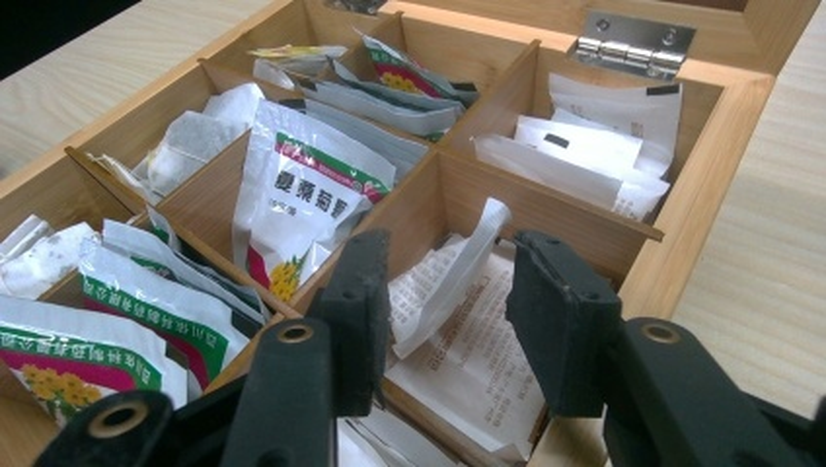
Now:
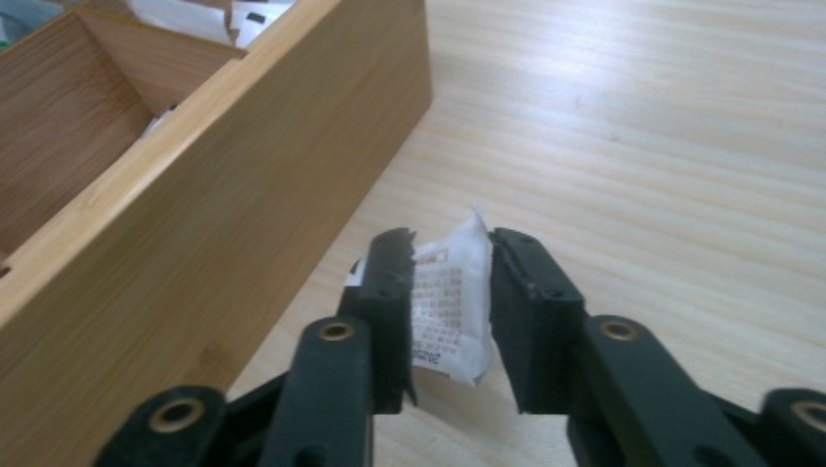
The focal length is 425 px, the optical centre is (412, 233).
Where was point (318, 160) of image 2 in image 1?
hidden
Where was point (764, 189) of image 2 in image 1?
out of view
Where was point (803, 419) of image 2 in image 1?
on the gripper
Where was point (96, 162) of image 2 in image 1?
hidden
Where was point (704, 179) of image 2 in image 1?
out of view
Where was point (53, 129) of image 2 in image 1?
[395, 255]
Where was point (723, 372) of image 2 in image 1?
out of view
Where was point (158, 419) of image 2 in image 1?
on the gripper
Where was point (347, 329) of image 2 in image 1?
on the gripper
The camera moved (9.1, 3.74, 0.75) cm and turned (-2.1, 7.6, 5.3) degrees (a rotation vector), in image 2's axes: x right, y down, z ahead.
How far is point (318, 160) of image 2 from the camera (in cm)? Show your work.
Same point in image 1: hidden, so can't triangulate
Depth by eye ~ 13.6 cm
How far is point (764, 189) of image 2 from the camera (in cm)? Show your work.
Same point in image 1: out of view, so can't triangulate
Depth by eye ~ 15.9 cm
